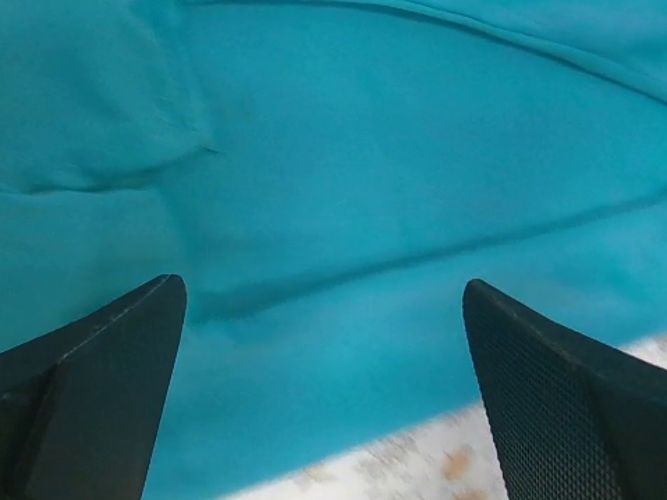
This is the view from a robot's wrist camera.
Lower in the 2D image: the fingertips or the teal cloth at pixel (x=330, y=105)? the fingertips
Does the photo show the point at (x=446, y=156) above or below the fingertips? above
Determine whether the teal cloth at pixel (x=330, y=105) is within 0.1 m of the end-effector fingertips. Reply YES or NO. YES
